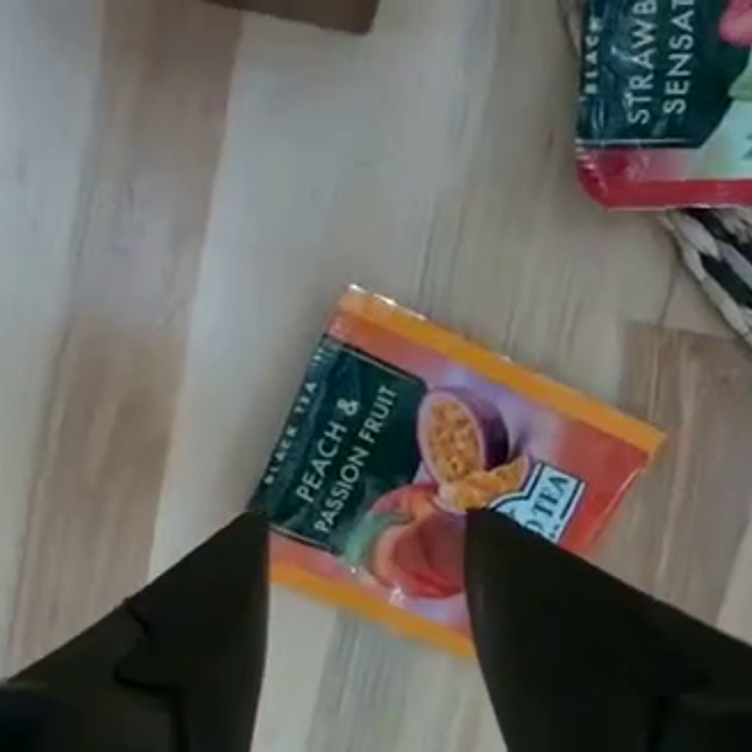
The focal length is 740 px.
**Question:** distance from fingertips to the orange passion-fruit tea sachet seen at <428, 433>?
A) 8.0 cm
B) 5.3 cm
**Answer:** B

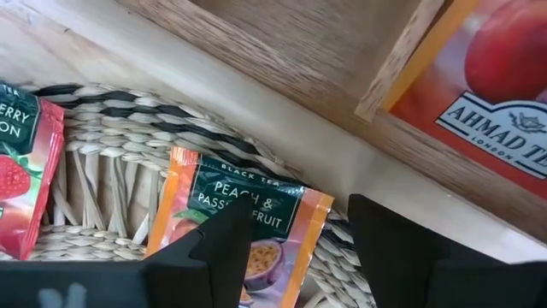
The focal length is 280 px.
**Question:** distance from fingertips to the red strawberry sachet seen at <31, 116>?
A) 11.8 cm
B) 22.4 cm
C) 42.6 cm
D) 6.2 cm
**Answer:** A

